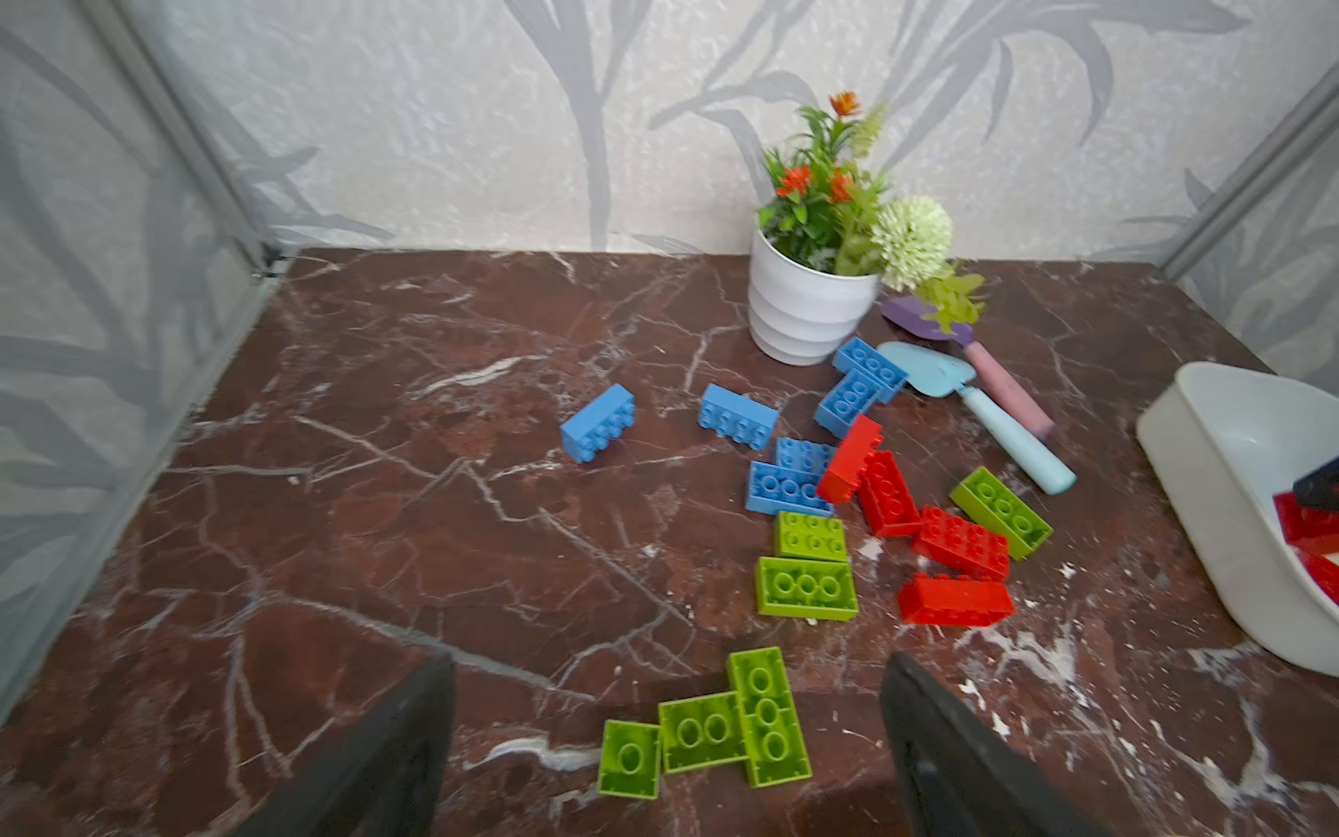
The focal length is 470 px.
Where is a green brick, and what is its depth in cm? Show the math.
Position in the image: (630, 757)
Endpoints: (601, 757), (659, 762)
Span in the image = √((659 − 601)² + (762 − 757)²) = 58 px
Actual span ≈ 3.2 cm
Distance = focal length × actual span / span in the image = 470 × 3.2 / 58 = 25.9 cm
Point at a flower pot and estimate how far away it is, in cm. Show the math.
Position in the image: (806, 306)
Endpoints: (749, 288), (856, 327)
Span in the image = √((856 − 749)² + (327 − 288)²) = 114 px
Actual span ≈ 10.3 cm
Distance = focal length × actual span / span in the image = 470 × 10.3 / 114 = 42.5 cm
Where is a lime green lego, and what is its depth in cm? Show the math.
Position in the image: (811, 536)
Endpoints: (776, 533), (845, 539)
Span in the image = √((845 − 776)² + (539 − 533)²) = 69 px
Actual span ≈ 5.2 cm
Distance = focal length × actual span / span in the image = 470 × 5.2 / 69 = 35.4 cm
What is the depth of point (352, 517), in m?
0.349
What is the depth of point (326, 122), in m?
0.473
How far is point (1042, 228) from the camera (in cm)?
63.1
